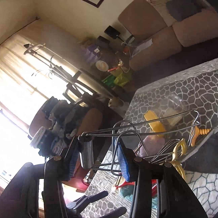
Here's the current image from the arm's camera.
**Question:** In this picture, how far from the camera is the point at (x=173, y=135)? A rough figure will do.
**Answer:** 26 centimeters

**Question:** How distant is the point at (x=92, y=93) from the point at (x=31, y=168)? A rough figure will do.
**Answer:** 166 centimeters

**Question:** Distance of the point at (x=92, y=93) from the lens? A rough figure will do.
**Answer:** 167 centimeters

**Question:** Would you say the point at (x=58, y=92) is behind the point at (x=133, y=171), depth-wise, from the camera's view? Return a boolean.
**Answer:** True

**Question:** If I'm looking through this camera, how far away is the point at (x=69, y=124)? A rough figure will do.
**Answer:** 96 centimeters

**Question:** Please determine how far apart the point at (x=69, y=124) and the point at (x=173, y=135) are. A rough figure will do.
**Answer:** 92 centimeters

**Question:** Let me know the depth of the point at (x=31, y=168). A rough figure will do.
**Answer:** 6 centimeters

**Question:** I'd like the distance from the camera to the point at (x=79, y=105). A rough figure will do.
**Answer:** 107 centimeters

